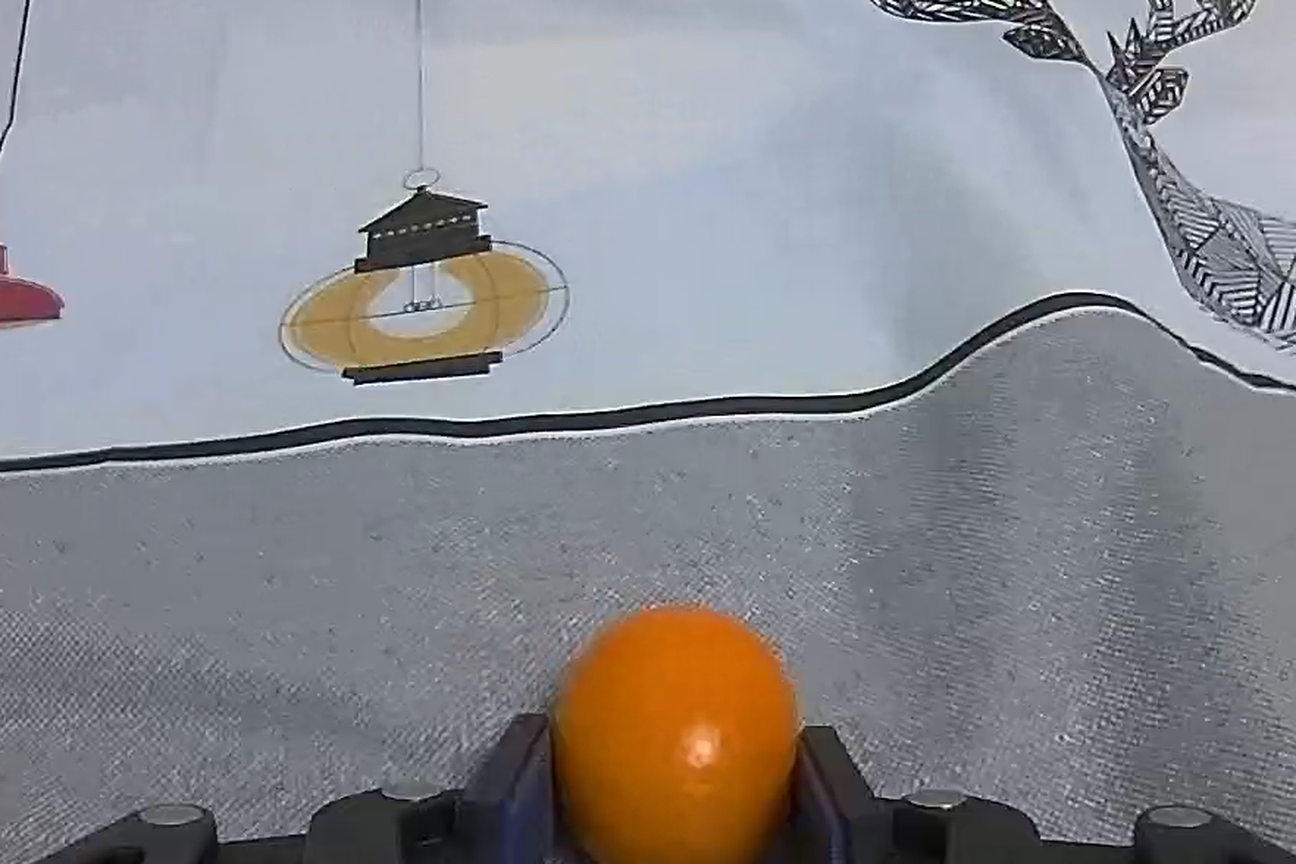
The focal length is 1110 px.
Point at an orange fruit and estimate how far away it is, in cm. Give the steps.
Pixel: (675, 710)
Edges: (554, 739), (794, 752)
Apparent size = √((794 - 554)² + (752 - 739)²) = 240 px
Physical size ≈ 2.9 cm
Distance from the camera = focal length · physical size / apparent size = 1110 · 2.9 / 240 = 13.4 cm
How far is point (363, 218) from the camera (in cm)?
27.4
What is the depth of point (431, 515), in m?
0.199
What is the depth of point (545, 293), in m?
0.250
